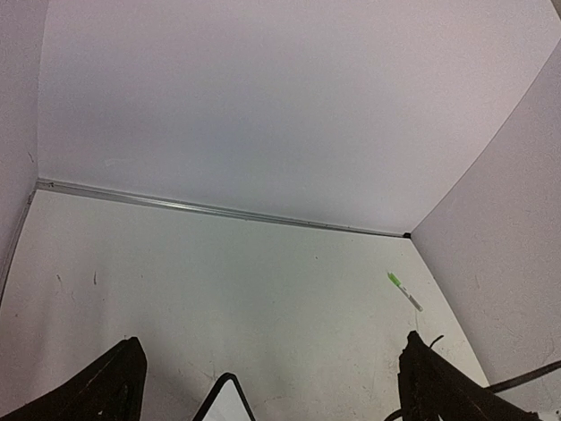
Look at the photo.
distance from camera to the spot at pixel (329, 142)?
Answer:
657 millimeters or so.
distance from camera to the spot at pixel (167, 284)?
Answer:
493 millimeters or so.
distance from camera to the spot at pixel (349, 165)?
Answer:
725 millimeters or so.
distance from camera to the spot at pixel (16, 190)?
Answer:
392 millimeters or so.
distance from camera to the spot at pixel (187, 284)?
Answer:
513 millimeters or so.
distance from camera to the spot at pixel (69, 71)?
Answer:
385 millimeters or so.
